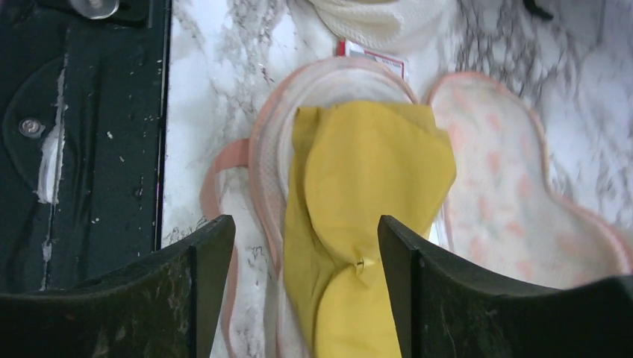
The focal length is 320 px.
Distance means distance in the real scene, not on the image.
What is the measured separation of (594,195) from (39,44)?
1.955 feet

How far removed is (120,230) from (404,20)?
11.04 inches

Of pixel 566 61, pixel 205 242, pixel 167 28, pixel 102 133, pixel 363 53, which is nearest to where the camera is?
pixel 205 242

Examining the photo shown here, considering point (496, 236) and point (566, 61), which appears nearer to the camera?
point (496, 236)

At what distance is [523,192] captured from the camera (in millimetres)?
370

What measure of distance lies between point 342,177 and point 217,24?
165 millimetres

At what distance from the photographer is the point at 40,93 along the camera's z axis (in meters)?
0.213

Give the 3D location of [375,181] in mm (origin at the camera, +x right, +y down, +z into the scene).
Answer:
(45, 0, 262)

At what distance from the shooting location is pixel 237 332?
240 mm

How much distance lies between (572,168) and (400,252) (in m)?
0.425

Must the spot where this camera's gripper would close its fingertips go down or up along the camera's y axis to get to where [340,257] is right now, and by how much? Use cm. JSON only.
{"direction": "down", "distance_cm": 3.6}

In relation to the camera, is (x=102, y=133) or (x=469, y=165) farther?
(x=469, y=165)

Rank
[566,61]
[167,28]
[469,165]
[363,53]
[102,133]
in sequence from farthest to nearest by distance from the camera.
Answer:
[566,61] → [469,165] → [363,53] → [167,28] → [102,133]

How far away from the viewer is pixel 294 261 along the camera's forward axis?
23.6 cm

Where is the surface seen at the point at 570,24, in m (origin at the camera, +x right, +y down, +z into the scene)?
(0.354, -0.220, 0.450)

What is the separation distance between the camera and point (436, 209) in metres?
0.275

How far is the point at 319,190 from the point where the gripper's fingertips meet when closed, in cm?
9.1

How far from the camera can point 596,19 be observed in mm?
474

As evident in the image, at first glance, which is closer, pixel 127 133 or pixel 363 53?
pixel 127 133

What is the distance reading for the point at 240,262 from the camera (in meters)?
0.247

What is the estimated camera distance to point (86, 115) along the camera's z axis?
0.222m

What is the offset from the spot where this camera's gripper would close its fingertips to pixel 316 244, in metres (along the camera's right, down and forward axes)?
(0.005, 0.028, 0.086)

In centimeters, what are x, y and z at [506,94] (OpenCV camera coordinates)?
(22.3, -10.3, 38.2)

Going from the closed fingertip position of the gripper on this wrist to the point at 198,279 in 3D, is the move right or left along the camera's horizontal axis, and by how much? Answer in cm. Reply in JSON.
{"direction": "left", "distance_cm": 3.1}

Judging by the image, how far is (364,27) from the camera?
0.290 m

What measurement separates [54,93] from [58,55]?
0.028 meters
